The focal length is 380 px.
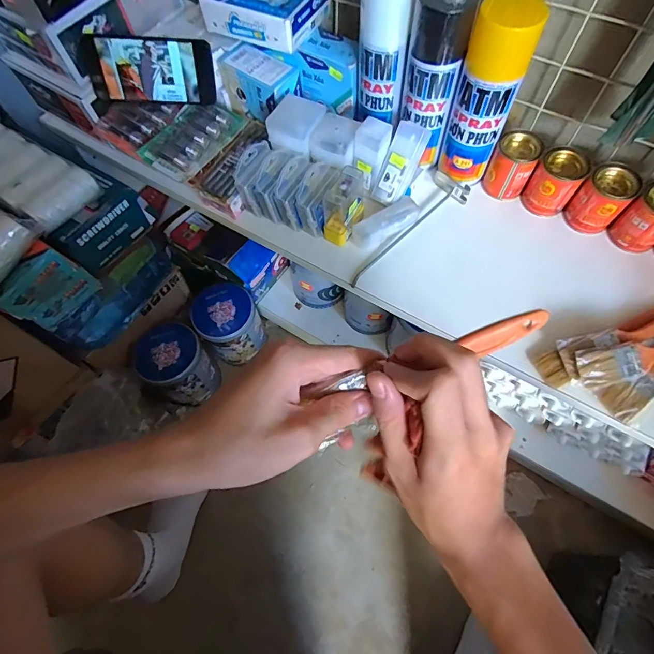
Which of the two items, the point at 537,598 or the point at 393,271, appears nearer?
the point at 537,598

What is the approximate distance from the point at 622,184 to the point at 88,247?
0.682m

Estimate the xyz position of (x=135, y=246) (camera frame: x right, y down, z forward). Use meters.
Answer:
(-0.296, -0.125, 0.595)

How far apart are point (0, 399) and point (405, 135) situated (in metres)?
0.627

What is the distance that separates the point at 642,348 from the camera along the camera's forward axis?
41.5cm

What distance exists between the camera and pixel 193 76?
0.528m

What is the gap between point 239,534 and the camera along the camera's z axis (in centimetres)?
67.2

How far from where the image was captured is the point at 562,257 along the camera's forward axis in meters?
0.538

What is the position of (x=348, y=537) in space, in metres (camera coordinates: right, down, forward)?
(0.039, 0.369, 0.674)

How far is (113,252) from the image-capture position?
564 mm

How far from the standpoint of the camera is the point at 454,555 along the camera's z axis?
0.770 feet

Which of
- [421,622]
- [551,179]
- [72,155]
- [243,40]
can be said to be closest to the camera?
[551,179]

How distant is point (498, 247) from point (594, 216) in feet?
0.399

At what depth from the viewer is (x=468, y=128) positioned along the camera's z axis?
0.461 m

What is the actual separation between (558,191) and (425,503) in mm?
431

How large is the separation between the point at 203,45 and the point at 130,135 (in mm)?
157

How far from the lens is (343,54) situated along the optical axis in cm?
50.7

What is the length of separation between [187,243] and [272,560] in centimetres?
63.2

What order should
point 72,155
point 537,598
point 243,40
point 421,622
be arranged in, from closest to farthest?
1. point 537,598
2. point 243,40
3. point 421,622
4. point 72,155

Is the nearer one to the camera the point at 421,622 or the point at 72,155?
the point at 421,622

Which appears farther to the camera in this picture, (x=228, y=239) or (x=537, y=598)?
(x=228, y=239)

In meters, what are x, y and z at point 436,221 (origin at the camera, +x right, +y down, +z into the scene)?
(0.158, -0.153, 0.555)

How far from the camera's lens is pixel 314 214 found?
483mm
